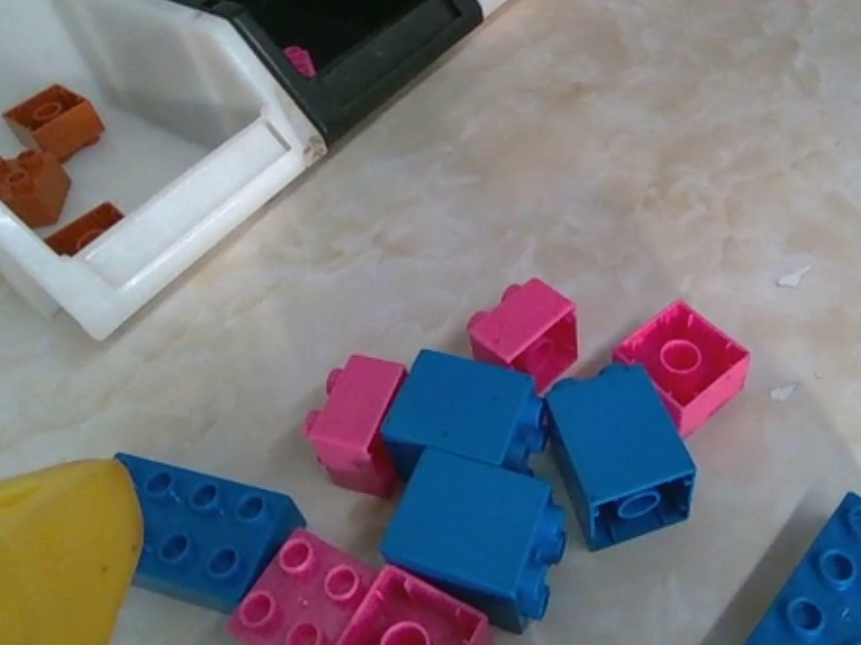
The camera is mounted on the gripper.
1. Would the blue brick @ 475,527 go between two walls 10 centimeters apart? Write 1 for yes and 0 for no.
1
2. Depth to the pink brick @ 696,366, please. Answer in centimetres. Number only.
24.3
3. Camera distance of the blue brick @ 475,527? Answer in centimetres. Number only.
20.3
